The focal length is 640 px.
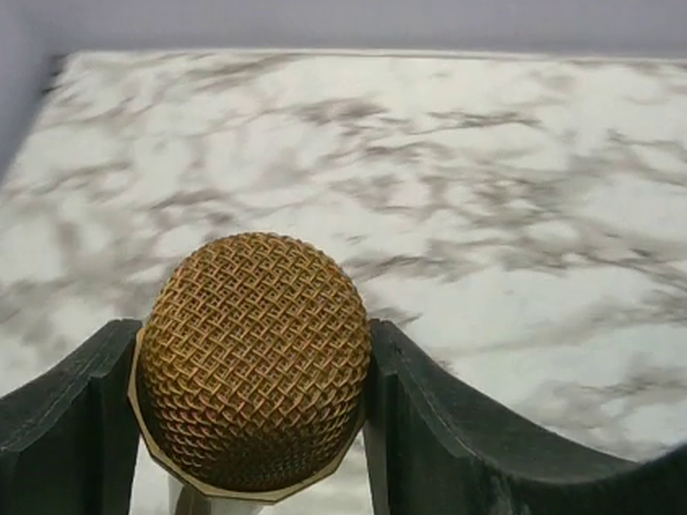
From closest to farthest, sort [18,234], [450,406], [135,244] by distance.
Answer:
[450,406] → [135,244] → [18,234]

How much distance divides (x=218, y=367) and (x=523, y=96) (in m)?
0.581

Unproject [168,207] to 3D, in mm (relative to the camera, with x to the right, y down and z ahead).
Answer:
(-184, -53, 653)

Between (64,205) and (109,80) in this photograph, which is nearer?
(64,205)

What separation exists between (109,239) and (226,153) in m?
0.153

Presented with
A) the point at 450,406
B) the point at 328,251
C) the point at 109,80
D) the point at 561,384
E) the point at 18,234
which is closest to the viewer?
the point at 450,406

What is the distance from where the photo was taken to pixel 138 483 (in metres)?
0.524

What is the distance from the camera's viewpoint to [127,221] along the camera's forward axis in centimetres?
65.5

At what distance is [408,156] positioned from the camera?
620 mm

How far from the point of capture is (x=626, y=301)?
51.6 cm

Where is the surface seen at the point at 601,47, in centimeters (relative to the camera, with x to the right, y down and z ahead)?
(24.4, -19.9, 62.6)

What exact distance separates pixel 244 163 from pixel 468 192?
0.753 ft

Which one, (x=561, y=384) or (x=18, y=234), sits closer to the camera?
(x=561, y=384)

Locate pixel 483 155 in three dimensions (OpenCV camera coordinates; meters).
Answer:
(0.128, -0.095, 0.604)

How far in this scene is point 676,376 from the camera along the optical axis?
0.483 m

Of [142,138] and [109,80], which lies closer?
[142,138]

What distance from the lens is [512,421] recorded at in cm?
8.9

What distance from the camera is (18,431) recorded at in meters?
0.080

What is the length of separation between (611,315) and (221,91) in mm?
462

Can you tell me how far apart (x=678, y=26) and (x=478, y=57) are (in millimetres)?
174

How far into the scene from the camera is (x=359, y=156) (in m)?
0.632

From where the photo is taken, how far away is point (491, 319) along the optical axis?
0.530 meters

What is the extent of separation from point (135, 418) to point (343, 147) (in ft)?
1.762
